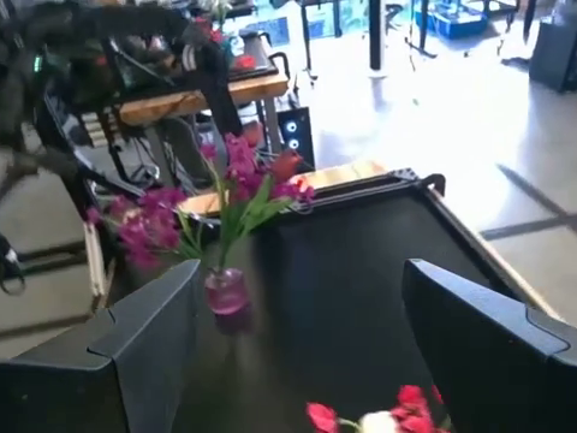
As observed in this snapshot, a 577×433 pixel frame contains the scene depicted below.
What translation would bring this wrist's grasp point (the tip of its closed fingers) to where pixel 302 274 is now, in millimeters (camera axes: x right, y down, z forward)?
(18, 90, 618)

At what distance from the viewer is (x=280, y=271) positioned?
73.7 cm

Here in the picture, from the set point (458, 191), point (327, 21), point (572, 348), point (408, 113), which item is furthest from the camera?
point (327, 21)

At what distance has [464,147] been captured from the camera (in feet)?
8.530

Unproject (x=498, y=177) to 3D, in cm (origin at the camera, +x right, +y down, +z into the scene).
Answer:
(122.4, -22.9, 231.8)

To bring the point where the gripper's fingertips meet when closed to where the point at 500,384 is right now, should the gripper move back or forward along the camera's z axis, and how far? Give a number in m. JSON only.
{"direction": "back", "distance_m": 0.039}

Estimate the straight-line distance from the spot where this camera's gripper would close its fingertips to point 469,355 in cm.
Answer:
4.3

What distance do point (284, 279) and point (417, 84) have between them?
10.657 ft

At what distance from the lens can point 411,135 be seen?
2789mm

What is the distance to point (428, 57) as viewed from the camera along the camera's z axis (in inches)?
158.43

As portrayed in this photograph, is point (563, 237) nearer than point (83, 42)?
No

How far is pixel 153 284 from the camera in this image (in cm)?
8.6

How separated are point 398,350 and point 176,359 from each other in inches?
22.36

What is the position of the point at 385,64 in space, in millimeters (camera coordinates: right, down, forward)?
(968, -1528, 3945)

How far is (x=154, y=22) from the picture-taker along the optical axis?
0.562 metres

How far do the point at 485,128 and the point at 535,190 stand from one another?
29.94 inches

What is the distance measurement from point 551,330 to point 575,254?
2.144m

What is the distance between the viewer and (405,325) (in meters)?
0.625

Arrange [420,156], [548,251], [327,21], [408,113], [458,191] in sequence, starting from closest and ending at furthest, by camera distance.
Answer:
[548,251] < [458,191] < [420,156] < [408,113] < [327,21]

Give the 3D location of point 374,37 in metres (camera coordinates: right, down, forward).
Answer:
(0.814, -1.698, 3.727)

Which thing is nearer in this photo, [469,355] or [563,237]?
[469,355]

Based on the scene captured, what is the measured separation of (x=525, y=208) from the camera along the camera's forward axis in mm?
2075

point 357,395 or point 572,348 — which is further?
point 357,395

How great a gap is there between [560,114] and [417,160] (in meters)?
1.226

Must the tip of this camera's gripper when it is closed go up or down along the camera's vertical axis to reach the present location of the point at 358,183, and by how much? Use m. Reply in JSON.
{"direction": "up", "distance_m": 0.095}

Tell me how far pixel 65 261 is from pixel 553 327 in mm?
870

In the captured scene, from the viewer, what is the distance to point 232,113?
72.0 centimetres
